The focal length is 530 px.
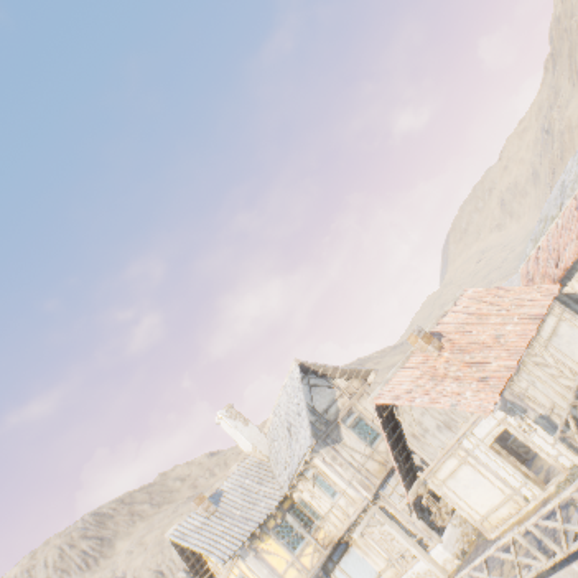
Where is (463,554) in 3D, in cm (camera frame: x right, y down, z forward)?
(683, 1002, 2080)

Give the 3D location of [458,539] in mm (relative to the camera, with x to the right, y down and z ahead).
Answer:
(6775, 9650, 21175)

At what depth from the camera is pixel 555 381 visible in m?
16.3

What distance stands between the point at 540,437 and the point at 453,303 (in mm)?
7575

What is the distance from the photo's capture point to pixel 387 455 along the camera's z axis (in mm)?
22961

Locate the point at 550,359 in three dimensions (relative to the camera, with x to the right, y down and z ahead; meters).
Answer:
(8.77, 2.34, 16.87)

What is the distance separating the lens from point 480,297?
2129cm

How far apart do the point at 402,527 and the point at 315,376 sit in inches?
280

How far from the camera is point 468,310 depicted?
2068 cm

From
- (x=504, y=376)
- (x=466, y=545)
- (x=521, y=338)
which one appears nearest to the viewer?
(x=504, y=376)

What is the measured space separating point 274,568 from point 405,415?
993 centimetres

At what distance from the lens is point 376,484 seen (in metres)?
22.0

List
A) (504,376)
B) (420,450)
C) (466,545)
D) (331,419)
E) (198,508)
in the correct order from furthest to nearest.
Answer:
(198,508)
(331,419)
(466,545)
(420,450)
(504,376)

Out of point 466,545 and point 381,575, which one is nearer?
point 466,545

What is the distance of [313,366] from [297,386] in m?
1.21

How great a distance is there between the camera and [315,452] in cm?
2270

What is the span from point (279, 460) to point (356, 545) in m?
5.11

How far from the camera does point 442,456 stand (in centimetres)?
1820

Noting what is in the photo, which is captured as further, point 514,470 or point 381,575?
point 381,575

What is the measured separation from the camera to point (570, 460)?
48.8ft

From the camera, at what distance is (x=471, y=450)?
17.3 m

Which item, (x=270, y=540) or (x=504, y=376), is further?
(x=270, y=540)

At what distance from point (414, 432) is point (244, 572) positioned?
1095cm
